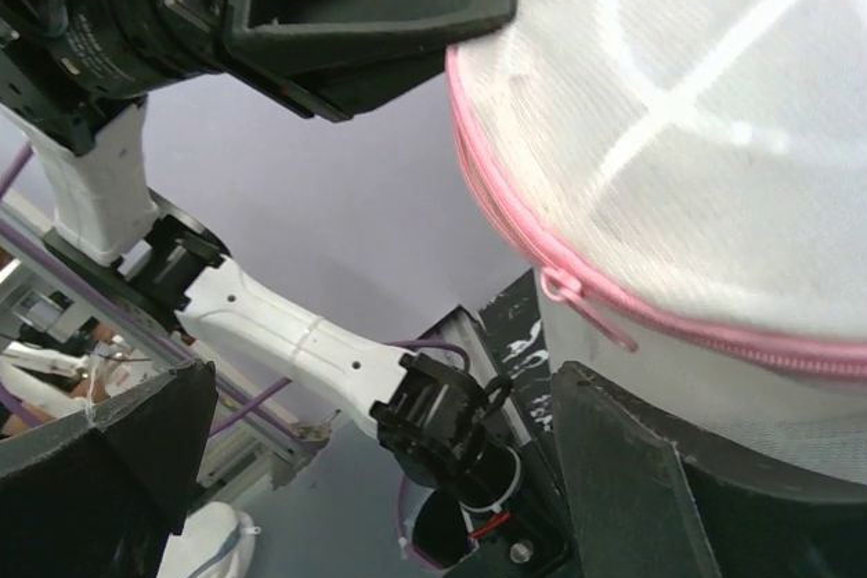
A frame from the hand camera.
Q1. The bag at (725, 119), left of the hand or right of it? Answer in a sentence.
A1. The answer is right.

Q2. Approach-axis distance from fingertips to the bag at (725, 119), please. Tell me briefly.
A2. 2.9 centimeters in the pointing direction.

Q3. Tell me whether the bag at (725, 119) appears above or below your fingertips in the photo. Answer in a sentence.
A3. The bag at (725, 119) appears above the fingertips in the photo.

